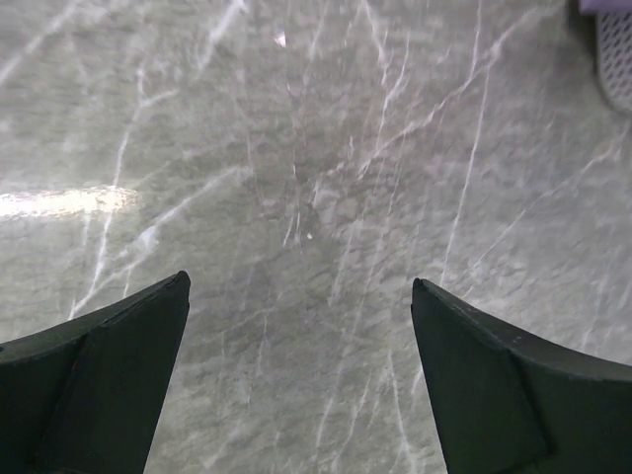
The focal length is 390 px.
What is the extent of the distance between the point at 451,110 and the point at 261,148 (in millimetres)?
196

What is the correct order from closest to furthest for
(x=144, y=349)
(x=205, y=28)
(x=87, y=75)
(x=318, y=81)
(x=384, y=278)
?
1. (x=144, y=349)
2. (x=87, y=75)
3. (x=205, y=28)
4. (x=318, y=81)
5. (x=384, y=278)

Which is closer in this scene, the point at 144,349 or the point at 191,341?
the point at 144,349

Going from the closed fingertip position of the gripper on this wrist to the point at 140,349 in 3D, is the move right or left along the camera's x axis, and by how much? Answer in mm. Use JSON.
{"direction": "left", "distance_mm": 44}

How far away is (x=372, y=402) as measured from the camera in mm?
336

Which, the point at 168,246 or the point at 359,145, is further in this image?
the point at 359,145

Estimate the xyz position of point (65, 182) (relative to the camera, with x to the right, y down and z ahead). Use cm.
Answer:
(-16.4, -3.8, 25.2)

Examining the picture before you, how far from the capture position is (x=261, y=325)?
0.984 feet

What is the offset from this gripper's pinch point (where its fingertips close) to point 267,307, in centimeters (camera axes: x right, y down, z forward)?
(-3.1, 3.5, 15.3)

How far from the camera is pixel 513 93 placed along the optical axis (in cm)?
40.2

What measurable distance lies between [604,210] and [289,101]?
1.319 ft

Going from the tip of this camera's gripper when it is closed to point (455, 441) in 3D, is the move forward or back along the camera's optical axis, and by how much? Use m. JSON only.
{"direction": "back", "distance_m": 0.046}

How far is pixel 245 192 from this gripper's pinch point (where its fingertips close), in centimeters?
16.4

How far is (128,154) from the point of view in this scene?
0.874 feet

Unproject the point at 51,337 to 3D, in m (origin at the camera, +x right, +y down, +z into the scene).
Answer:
(-0.059, 0.022, 0.086)

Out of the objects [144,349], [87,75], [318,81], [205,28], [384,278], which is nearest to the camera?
[144,349]

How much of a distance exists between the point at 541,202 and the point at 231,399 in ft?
1.214

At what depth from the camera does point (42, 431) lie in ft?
0.234

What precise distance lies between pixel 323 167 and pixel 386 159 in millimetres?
62

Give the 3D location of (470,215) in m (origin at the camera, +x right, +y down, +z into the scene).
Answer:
(0.153, -0.023, 0.378)

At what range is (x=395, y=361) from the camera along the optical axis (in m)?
0.345

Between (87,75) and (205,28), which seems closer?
(87,75)

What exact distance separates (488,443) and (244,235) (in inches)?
9.27

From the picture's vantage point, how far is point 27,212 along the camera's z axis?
0.244m

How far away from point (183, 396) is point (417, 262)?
224 millimetres

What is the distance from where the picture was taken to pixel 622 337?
46.6 cm

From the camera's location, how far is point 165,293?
4.98 inches
